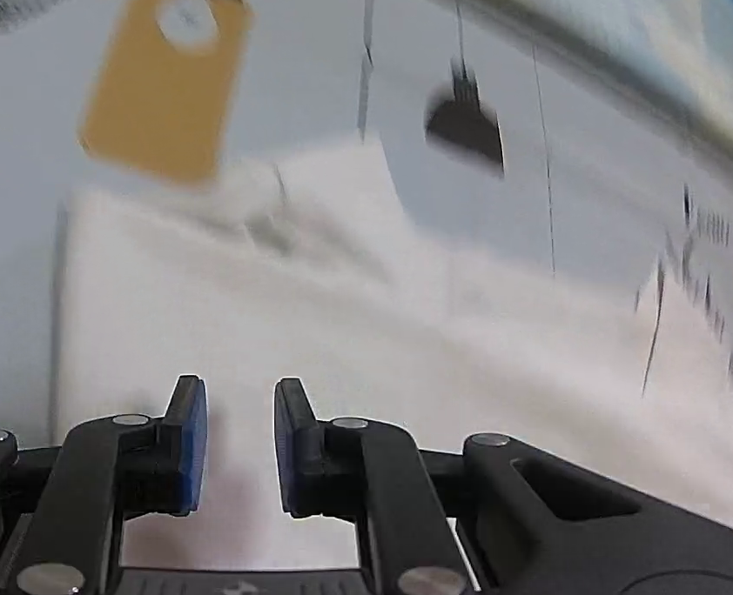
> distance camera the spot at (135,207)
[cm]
~24.5 centimetres
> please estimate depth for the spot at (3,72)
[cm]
~22.4 centimetres
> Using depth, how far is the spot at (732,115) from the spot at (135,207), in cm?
~60.6 centimetres
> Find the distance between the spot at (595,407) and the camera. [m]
~0.365 metres
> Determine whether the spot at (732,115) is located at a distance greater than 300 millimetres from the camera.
yep
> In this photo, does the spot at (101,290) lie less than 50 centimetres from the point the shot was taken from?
yep
